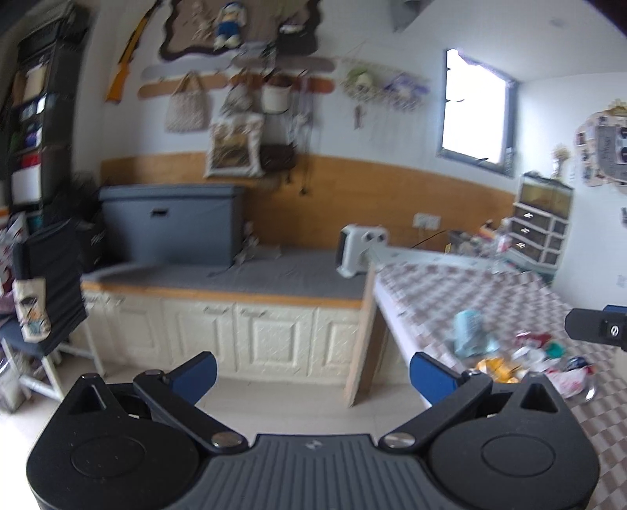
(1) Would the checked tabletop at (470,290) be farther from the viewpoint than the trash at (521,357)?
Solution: yes
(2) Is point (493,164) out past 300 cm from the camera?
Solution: no
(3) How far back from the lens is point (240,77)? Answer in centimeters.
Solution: I'd estimate 130.2 cm.
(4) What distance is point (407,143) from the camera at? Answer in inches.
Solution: Depth: 61.0 in.
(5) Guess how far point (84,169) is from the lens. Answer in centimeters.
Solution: The depth is 128.5 cm.
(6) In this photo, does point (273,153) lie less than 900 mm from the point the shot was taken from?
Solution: no
